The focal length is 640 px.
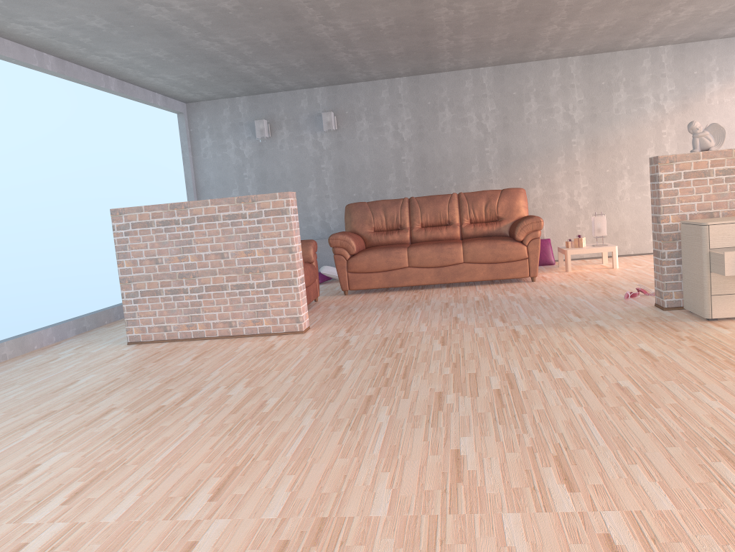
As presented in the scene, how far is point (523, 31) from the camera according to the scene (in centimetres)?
631

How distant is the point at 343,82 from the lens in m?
7.98

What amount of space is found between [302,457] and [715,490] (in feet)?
4.41

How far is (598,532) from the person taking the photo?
65.1 inches

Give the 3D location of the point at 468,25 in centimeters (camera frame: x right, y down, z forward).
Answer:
(93, -231, 589)

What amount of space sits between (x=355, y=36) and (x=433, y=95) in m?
2.29

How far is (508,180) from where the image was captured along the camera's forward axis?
26.2 ft

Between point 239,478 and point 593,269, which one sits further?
point 593,269

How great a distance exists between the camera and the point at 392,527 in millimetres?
1779

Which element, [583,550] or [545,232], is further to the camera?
[545,232]

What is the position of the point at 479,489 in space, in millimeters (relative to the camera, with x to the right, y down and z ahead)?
(346, 657, 1958)

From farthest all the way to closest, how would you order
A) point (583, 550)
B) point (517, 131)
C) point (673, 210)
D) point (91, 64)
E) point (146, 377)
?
point (517, 131) → point (91, 64) → point (673, 210) → point (146, 377) → point (583, 550)

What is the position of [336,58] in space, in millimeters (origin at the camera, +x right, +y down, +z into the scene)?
(-321, -2285, 6700)

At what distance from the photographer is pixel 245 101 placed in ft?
27.3

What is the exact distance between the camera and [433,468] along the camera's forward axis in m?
2.14

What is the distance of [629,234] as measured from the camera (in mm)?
7862

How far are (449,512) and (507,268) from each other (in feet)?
15.6

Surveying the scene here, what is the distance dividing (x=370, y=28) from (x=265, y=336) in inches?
115

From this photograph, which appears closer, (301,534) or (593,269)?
(301,534)

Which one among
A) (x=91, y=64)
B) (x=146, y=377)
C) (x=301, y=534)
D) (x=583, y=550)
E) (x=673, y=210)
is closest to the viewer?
(x=583, y=550)

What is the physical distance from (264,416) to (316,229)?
5.65 metres

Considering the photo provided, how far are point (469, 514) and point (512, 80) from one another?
6925 mm

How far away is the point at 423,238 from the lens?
7.04 metres
